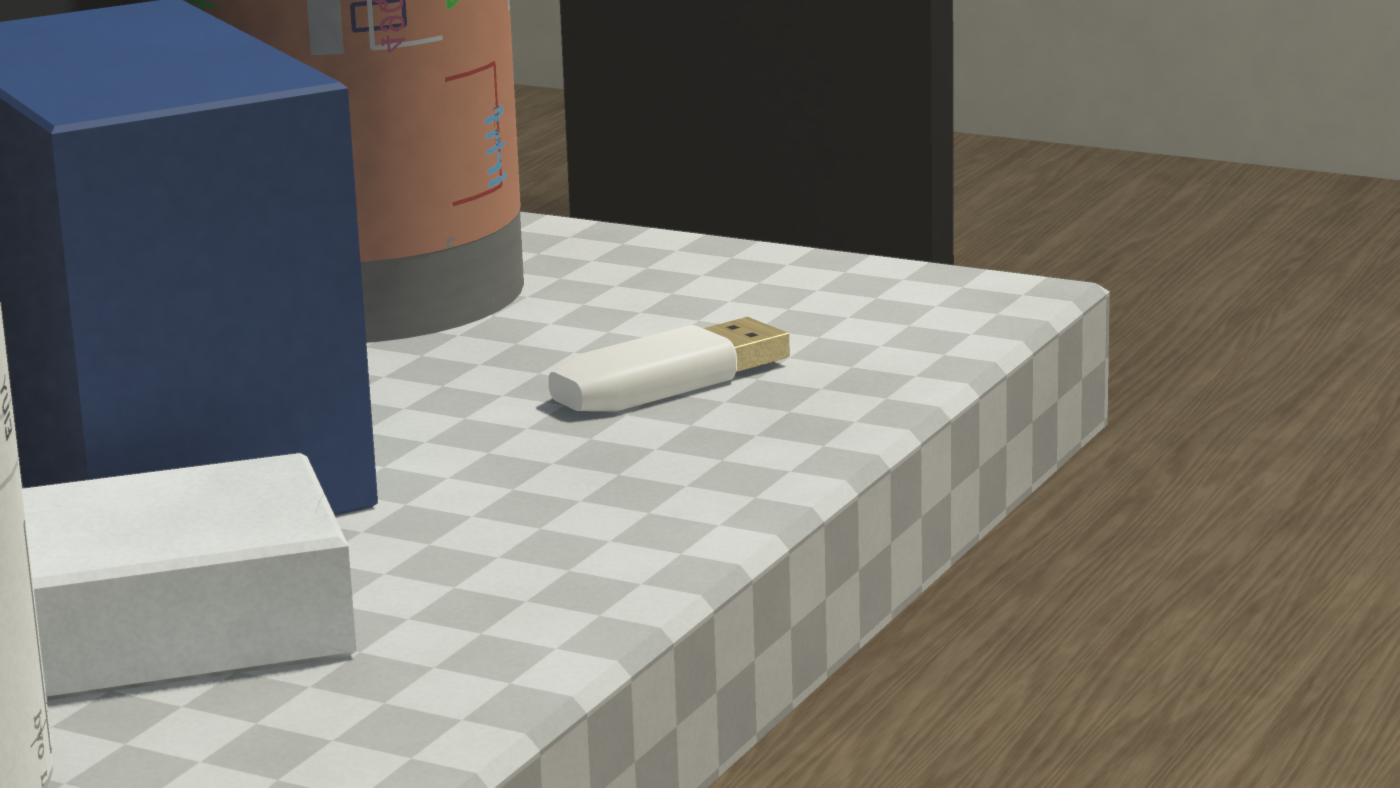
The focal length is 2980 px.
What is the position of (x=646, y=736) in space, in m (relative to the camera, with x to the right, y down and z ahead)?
(-0.007, 0.047, 0.406)

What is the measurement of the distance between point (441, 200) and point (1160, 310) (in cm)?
262.4

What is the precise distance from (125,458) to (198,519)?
0.031 meters

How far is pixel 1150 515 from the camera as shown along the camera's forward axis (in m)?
2.575

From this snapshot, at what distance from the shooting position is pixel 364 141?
1.690 feet

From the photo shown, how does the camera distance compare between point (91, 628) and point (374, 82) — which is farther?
point (374, 82)

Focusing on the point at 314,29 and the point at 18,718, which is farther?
the point at 314,29

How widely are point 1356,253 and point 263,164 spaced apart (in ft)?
9.639

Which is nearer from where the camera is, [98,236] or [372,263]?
[98,236]

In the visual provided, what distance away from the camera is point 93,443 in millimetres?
428

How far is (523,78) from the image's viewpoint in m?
4.089

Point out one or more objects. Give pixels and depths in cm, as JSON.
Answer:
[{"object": "plug", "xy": [665, 364], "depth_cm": 49.2}]

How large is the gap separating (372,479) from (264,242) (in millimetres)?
42

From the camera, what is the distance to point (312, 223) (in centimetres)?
43.5

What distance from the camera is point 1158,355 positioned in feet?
9.725

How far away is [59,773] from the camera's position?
1.225 ft

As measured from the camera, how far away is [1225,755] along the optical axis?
2147mm

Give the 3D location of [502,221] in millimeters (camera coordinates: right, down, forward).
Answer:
(-36, -31, 539)
